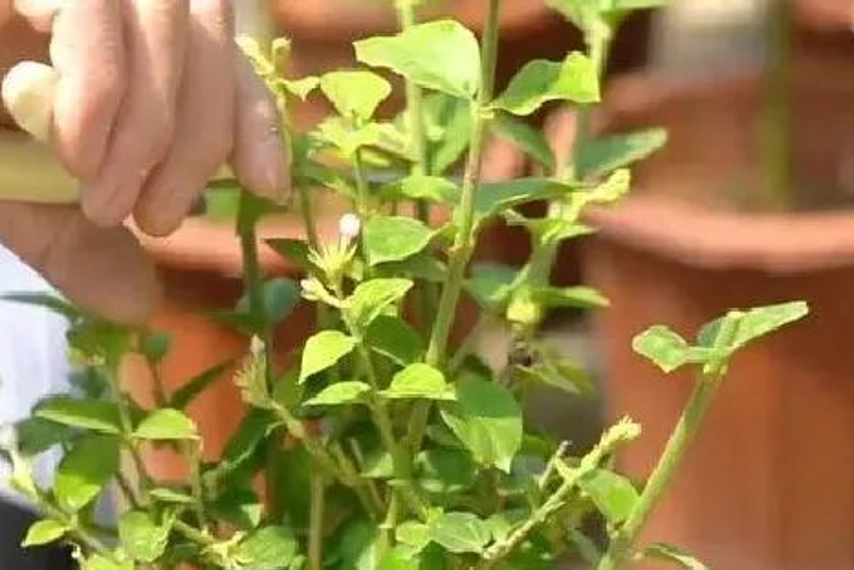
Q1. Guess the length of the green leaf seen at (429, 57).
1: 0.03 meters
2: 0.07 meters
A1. 1

